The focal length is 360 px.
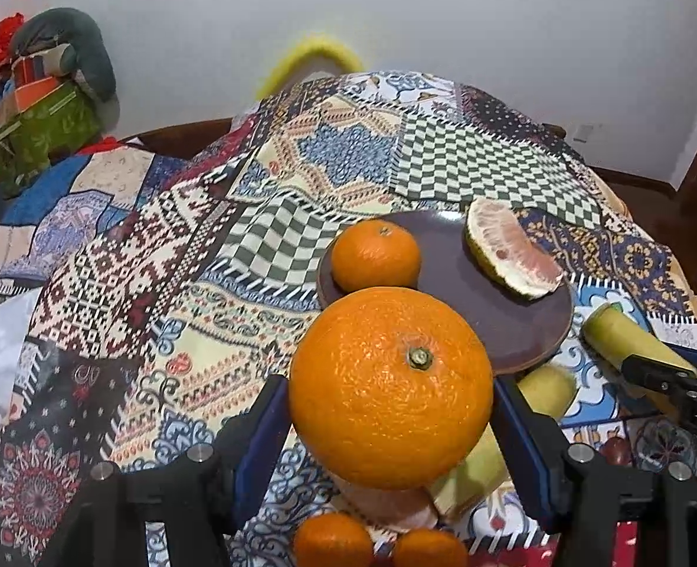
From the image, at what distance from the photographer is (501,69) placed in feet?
4.011

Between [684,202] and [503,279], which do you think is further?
[684,202]

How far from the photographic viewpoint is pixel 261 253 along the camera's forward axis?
28.2 cm

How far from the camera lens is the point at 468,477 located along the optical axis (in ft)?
0.488

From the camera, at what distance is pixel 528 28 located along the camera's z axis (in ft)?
3.481

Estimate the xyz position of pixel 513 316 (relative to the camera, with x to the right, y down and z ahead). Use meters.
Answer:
(0.120, 0.024, 0.246)

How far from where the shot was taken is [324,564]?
12.2 cm

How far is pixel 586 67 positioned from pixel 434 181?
1474 millimetres

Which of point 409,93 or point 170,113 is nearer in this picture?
point 409,93

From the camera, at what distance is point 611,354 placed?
200 millimetres

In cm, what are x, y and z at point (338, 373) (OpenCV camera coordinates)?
(-0.3, 2.3, 9.2)

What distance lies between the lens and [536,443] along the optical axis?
0.073 m

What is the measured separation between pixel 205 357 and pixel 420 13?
4.583 feet

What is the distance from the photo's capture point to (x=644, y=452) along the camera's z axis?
0.528 feet

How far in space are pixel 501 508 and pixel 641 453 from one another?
0.111 m

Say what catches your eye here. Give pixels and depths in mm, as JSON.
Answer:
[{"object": "pomelo wedge", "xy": [510, 252], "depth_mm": 269}, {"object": "dark round plate", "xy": [522, 320], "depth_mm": 240}]

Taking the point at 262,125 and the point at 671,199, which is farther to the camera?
the point at 671,199

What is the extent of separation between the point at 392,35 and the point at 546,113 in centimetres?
79.8
